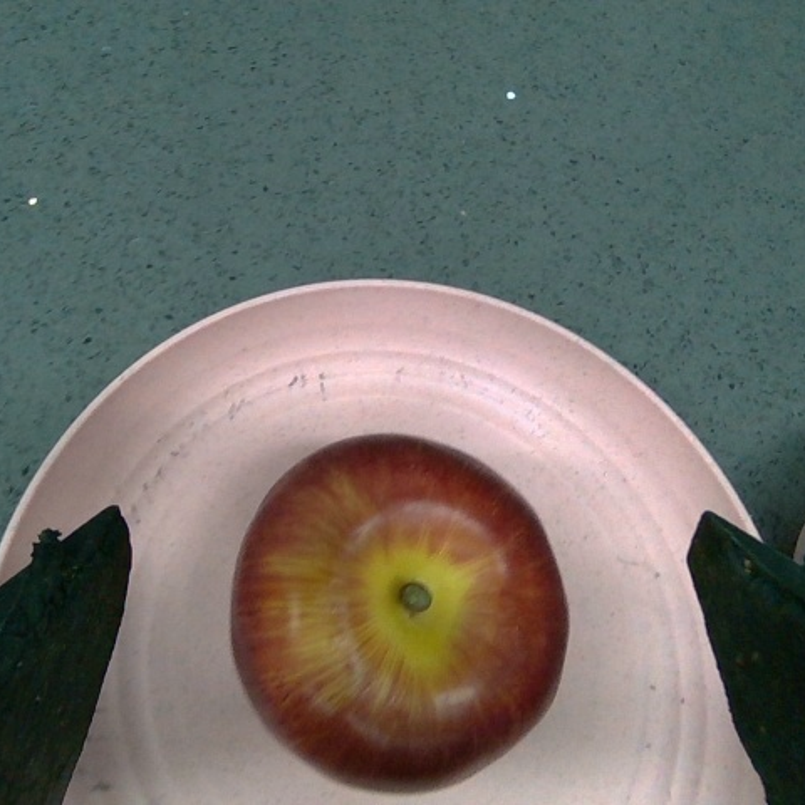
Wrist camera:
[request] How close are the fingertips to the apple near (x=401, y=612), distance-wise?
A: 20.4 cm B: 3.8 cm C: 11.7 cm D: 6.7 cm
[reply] B
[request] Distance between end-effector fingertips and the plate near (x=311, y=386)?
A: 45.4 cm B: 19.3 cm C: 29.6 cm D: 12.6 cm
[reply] D
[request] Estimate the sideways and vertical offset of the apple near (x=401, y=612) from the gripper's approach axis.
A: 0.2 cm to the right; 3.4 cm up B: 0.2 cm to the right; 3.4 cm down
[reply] B
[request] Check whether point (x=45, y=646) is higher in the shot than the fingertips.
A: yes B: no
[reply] B
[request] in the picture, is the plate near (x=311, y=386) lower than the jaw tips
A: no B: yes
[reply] A
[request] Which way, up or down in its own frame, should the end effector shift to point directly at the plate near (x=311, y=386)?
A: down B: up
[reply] A
